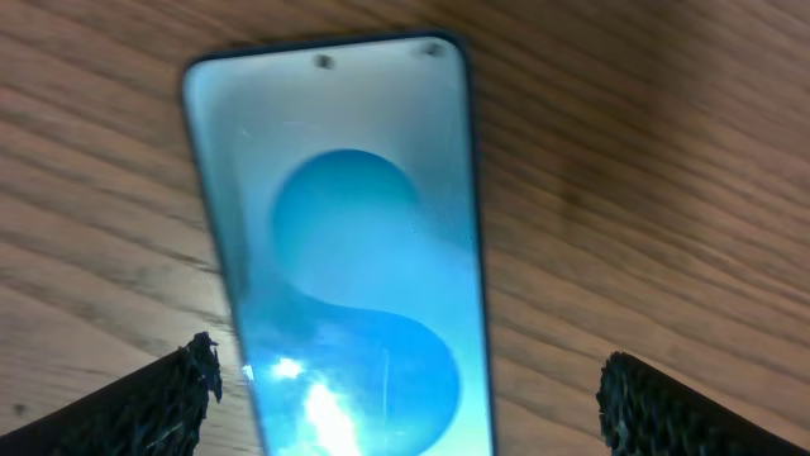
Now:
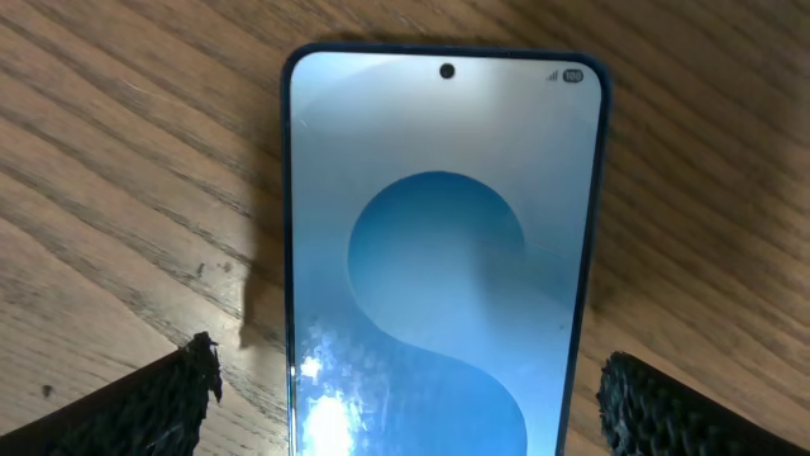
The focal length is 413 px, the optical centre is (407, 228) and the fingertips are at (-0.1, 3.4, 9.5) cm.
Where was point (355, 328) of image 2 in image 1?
[291, 301]
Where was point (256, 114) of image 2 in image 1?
[164, 125]
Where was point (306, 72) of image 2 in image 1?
[202, 80]
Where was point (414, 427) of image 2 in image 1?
[364, 381]
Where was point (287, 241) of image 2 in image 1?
[215, 233]
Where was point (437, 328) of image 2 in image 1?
[362, 288]
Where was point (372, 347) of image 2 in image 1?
[311, 315]
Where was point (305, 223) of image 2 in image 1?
[228, 215]
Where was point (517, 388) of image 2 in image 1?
[438, 326]
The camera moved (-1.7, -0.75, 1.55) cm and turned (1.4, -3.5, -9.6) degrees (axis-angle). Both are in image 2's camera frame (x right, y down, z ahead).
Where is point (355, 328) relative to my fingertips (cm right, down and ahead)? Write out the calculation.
Same point in image 1: (291, 301)
Lens distortion: small
With the camera's turn undone = (291, 301) rotated by (-1.4, 3.5, 9.6) degrees = (306, 292)
Parallax in x = 306 - 355 = -49 px
Pixels from centre = 306 - 407 = -101 px
Depth = (focal length · move right - pixels from centre · move ahead) / parallax = (413 · (-1.7) - (-101) · 1.55) / (-49) = (-702.1 - (-156.55)) / (-49) = -545.55 / (-49) = 11.1 cm
Right of the camera = (x - centre x) · depth / focal length = (355 - 407) · 11.1 / 413 = -1.4 cm
Down from the camera = (y - centre y) · depth / focal length = (328 - 228) · 11.1 / 413 = 2.7 cm
From the fingertips = (right, down, depth) - fingertips = (-1.4, 2.7, 11.1) - (-0.1, 3.4, 9.5) = (-1.3, -0.7, 1.6) cm
Would the fingertips close on that exact spot? no
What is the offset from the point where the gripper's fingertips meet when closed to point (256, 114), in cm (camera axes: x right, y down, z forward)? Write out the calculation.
Same point in image 1: (164, 125)
Lens distortion: small
With the camera's turn undone = (164, 125) rotated by (-1.4, 3.5, 9.6) degrees = (217, 103)
Parallax in x = 217 - 256 = -39 px
Pixels from centre = 217 - 407 = -190 px
Depth = (focal length · move right - pixels from centre · move ahead) / parallax = (413 · (-1.7) - (-190) · 1.55) / (-39) = (-702.1 - (-294.5)) / (-39) = -407.6 / (-39) = 10.5 cm
Right of the camera = (x - centre x) · depth / focal length = (256 - 407) · 10.5 / 413 = -3.8 cm
Down from the camera = (y - centre y) · depth / focal length = (114 - 228) · 10.5 / 413 = -2.9 cm
From the fingertips = (right, down, depth) - fingertips = (-3.8, -2.9, 10.5) - (-0.1, 3.4, 9.5) = (-3.7, -6.3, 1.0) cm
Would the fingertips close on that exact spot? no
